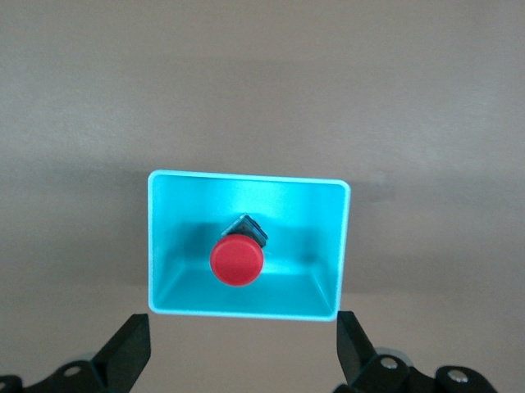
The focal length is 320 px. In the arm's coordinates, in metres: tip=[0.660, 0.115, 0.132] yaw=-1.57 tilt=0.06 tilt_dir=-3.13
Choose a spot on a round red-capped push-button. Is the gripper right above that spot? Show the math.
Round red-capped push-button: pixel (238, 257)
Spot straight below the gripper: (250, 273)
Error right in the image ≈ -0.008 m
Error up in the image ≈ 0.012 m
Image right, in the arm's axes = (cos(yaw), sin(yaw)) = (cos(-1.57), sin(-1.57)) = (0.001, -1.000)
Image up, in the arm's axes = (-sin(yaw), cos(yaw)) = (1.000, 0.001)
Move = error right * image right + error up * image up = -0.008 * (0.001, -1.000) + 0.012 * (1.000, 0.001) = (0.012, 0.008) m
New position = tip + move = (0.660, 0.115) + (0.012, 0.008) = (0.672, 0.123) m
Distance to move = sqrt(0.012^2 + 0.008^2) = 0.014 m
Lined up (within 0.02 m)? 0.014 < 0.02, so yes
